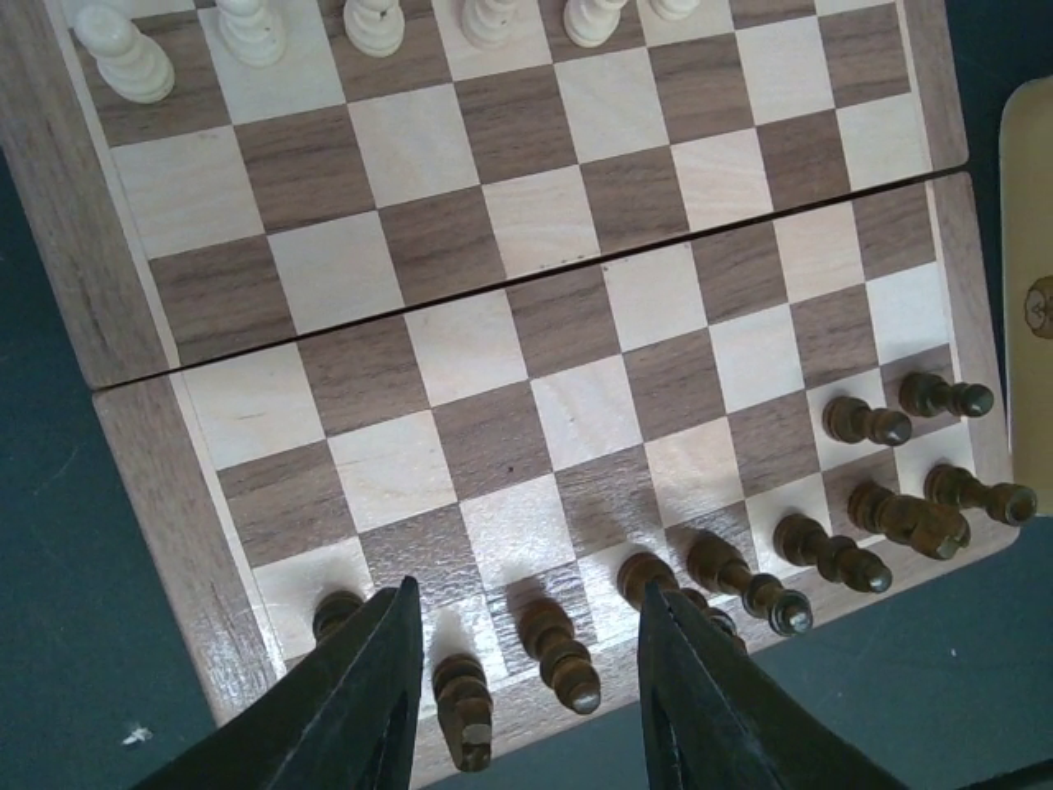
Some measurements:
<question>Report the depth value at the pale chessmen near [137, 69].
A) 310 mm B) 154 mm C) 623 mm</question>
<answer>B)</answer>
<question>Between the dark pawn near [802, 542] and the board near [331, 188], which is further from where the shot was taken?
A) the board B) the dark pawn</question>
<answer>B)</answer>
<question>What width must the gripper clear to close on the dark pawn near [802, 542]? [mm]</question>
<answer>14 mm</answer>
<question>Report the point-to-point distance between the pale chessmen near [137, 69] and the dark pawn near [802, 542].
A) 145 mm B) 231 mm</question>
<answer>B)</answer>
